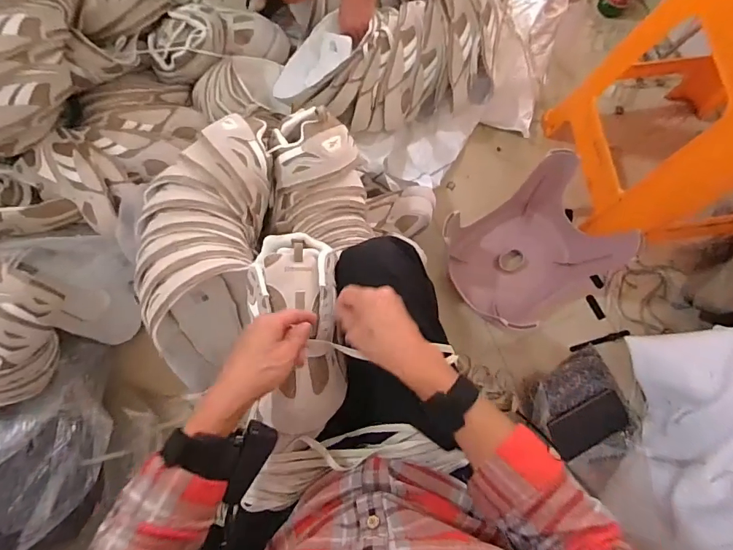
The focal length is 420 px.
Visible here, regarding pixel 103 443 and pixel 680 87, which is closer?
pixel 103 443

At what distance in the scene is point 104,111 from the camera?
0.815m

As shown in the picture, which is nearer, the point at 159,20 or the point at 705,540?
the point at 705,540

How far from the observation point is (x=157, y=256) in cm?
59.9

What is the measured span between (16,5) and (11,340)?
20.17 inches

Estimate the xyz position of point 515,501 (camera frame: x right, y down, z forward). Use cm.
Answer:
(12.5, 18.9, 35.5)

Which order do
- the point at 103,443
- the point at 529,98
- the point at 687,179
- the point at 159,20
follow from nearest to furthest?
1. the point at 687,179
2. the point at 103,443
3. the point at 159,20
4. the point at 529,98

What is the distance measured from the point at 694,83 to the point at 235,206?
1.128m

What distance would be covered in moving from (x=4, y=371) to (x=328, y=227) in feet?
1.803

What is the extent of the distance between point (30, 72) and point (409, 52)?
2.183 ft

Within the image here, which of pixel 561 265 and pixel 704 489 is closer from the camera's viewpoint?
pixel 704 489

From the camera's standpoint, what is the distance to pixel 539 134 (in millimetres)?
1021

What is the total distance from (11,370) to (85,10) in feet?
2.221

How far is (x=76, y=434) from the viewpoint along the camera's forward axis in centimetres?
74.8

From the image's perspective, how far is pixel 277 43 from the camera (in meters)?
0.974

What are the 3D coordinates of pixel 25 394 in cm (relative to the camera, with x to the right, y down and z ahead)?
(-57.0, 20.0, 70.9)

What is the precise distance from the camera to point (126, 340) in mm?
921

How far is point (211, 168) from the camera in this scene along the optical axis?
0.611 metres

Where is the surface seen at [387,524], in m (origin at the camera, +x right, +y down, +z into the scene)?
(0.019, 0.224, 0.380)

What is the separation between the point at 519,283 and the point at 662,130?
0.571 meters

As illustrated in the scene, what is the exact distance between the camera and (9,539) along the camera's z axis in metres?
0.693

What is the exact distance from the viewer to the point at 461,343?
912 millimetres

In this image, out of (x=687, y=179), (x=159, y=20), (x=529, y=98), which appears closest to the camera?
(x=687, y=179)
